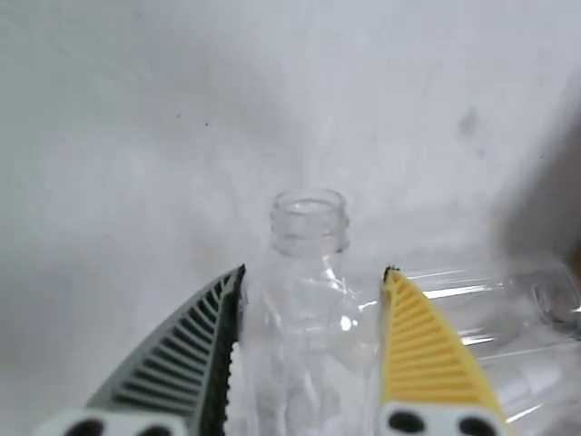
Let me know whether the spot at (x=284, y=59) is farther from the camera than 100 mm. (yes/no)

yes

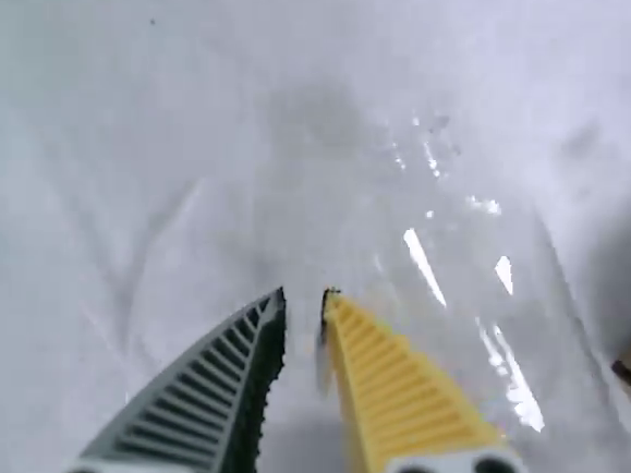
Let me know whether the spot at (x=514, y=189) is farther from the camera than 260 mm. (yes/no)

no

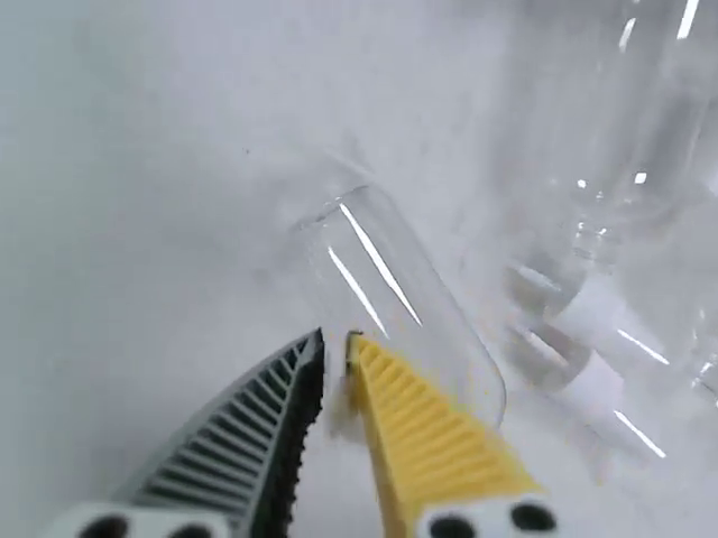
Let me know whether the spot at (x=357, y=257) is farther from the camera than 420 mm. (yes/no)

no

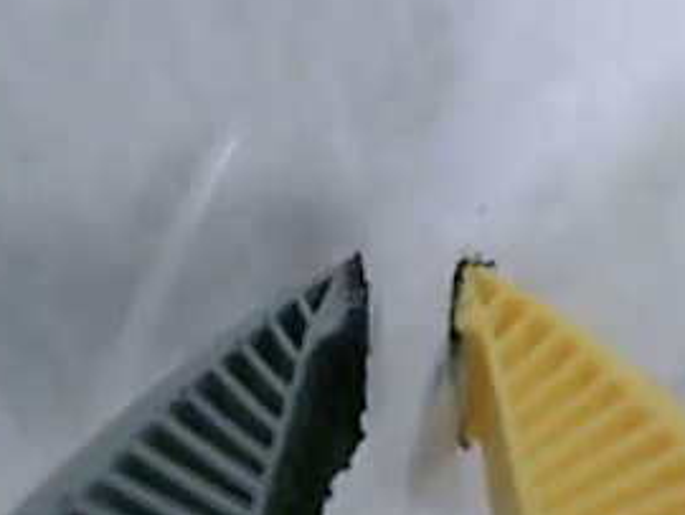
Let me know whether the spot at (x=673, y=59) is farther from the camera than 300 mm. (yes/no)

no

